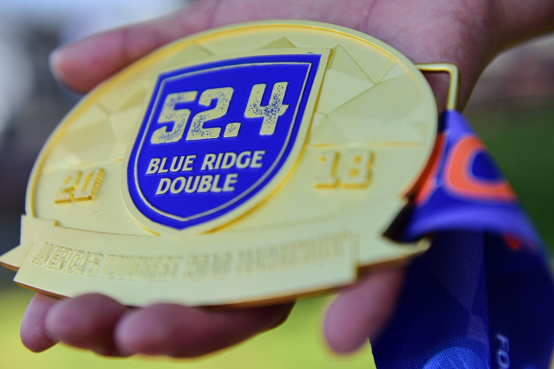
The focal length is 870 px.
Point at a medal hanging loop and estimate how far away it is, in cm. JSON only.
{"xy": [452, 80], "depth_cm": 18.5}
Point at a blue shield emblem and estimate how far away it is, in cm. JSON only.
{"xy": [218, 136], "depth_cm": 19.0}
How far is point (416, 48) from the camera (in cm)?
20.7
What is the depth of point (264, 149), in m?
0.18
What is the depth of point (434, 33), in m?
0.21
